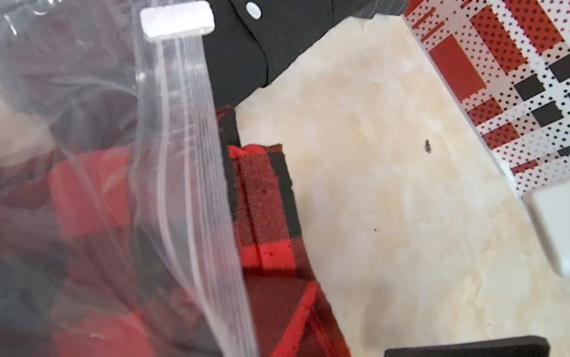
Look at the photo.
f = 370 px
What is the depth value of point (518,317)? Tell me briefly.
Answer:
Point (518,317) sits 32.1 centimetres from the camera.
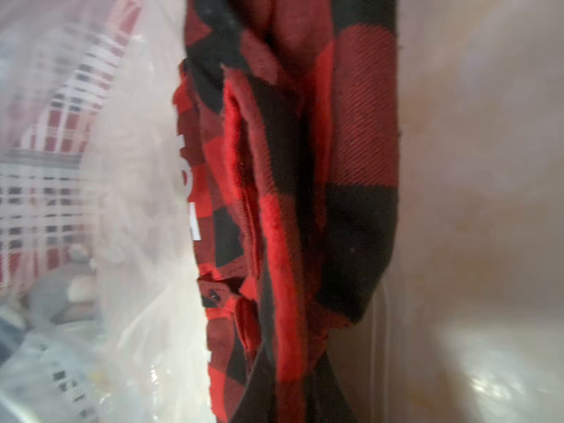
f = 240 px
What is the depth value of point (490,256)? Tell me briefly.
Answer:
Point (490,256) sits 10.6 centimetres from the camera.
